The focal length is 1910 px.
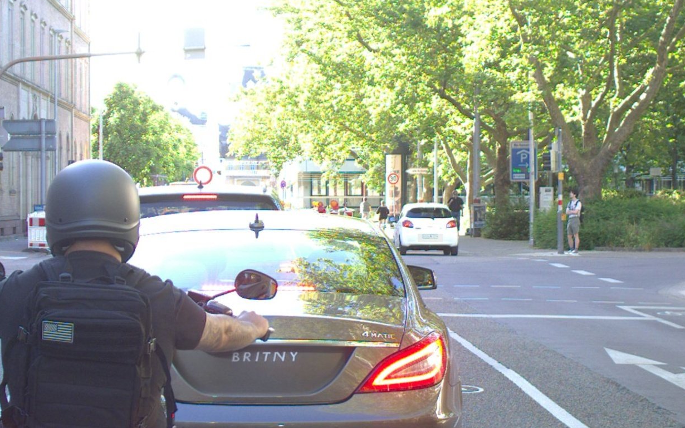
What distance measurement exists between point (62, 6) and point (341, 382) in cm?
7293

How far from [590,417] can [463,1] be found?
4735cm

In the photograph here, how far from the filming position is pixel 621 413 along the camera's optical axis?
45.0 ft

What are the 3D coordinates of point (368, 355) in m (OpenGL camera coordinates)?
(0.11, -0.59, -7.96)

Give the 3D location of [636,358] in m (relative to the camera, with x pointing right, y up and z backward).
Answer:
(2.86, -1.39, -18.69)

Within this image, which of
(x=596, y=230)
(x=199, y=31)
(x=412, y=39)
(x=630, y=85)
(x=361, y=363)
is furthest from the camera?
(x=412, y=39)

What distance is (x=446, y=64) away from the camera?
256 feet

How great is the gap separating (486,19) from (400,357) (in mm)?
50664

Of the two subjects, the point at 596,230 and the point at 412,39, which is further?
the point at 412,39

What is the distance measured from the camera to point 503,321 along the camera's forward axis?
2387cm

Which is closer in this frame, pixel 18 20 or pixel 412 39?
pixel 18 20

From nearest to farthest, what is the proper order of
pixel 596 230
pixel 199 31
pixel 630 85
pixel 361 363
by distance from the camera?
pixel 361 363 < pixel 199 31 < pixel 596 230 < pixel 630 85

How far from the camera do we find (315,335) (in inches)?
313

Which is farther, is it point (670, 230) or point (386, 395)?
point (670, 230)

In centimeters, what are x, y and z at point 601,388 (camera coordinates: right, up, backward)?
(210, -140, -1558)

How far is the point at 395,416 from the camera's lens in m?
7.98

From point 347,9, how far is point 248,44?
78.7ft

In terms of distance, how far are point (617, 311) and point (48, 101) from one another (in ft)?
164

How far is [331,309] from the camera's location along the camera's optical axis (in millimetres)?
8118

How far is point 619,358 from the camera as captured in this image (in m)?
18.5

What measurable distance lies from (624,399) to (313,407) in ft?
23.6

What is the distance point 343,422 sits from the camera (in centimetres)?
800

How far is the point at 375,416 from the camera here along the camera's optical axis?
792 centimetres
